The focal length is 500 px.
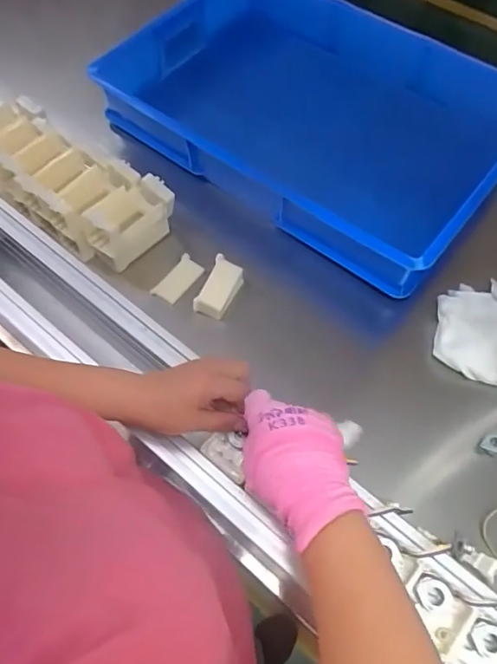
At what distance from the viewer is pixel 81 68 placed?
1132 millimetres

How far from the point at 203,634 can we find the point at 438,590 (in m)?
0.232

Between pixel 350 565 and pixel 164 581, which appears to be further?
pixel 350 565

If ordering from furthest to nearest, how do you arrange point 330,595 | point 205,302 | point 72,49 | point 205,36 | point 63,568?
point 72,49, point 205,36, point 205,302, point 330,595, point 63,568

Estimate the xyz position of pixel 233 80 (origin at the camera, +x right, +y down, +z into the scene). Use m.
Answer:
(-0.033, -0.548, 1.097)

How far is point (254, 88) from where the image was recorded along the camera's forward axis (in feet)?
3.598

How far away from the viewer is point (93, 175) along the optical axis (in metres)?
0.733

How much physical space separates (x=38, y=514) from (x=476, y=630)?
1.150 ft

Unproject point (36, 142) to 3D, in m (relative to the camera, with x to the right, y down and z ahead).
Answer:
(-0.315, -0.281, 0.748)

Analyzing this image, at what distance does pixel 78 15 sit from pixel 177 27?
0.300 metres

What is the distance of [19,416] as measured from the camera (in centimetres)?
33.1

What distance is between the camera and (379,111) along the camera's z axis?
1013 mm

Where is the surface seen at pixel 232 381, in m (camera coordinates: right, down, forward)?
(-0.014, 0.045, 0.456)

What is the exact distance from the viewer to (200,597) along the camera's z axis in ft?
0.982

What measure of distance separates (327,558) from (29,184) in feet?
1.895

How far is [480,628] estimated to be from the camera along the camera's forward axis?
1.319 feet

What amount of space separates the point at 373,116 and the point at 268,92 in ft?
0.776

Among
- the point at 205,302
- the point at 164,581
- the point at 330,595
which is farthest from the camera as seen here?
the point at 205,302

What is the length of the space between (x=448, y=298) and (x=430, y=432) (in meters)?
0.318

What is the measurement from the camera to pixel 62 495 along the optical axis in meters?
0.302

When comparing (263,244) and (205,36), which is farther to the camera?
(205,36)

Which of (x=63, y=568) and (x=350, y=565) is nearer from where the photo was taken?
(x=63, y=568)

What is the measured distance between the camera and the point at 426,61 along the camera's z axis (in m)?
0.880
